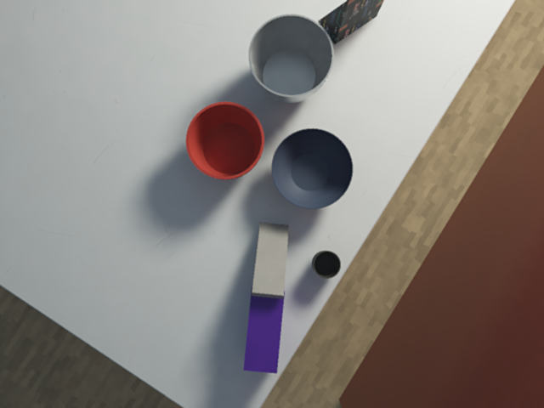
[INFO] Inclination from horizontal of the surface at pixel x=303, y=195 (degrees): 42
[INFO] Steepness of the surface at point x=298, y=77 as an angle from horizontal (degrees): 0
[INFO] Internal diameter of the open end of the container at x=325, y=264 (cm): 3
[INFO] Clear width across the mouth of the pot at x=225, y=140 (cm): 10
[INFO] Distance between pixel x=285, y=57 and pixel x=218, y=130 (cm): 14
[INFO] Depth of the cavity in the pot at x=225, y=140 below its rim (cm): 5
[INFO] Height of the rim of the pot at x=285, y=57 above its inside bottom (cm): 7
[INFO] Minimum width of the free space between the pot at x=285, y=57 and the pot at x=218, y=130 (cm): 3
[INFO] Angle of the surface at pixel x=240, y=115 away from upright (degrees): 12
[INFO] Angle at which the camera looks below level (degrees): 86
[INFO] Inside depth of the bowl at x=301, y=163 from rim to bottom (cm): 3
